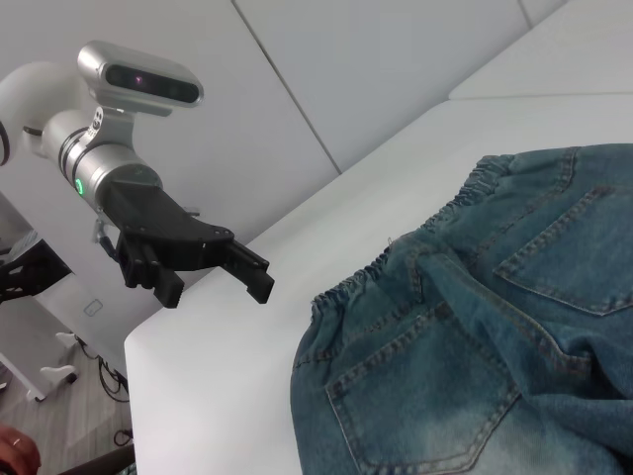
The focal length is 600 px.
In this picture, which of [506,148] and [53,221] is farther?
[53,221]

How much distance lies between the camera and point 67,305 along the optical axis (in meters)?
1.876

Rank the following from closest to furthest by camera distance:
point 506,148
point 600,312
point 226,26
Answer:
1. point 600,312
2. point 506,148
3. point 226,26

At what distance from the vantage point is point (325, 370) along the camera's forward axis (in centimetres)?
50.7

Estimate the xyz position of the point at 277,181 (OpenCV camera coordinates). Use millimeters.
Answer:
(-72, -91, 945)

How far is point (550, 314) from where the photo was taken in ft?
1.396

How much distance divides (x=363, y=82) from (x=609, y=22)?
352 mm

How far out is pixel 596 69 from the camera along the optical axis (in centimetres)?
71.8

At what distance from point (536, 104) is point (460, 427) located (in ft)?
1.593

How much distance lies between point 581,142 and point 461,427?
342 mm

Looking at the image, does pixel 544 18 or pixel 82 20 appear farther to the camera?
pixel 544 18

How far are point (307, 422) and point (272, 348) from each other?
0.143 metres

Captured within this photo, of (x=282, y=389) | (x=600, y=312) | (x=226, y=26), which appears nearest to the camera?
(x=600, y=312)

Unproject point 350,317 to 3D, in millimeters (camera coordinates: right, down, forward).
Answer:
(26, 72, 553)

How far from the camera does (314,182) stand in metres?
0.964

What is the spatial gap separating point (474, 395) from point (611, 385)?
0.091 meters

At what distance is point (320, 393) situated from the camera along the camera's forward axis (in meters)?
0.487

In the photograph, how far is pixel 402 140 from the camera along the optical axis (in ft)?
3.016

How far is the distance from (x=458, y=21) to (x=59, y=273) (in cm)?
149.1

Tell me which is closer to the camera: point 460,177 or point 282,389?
point 282,389

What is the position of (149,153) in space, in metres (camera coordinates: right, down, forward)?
(-0.250, -0.124, 0.872)

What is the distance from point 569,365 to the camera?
34.5 centimetres

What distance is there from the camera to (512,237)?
1.694 ft
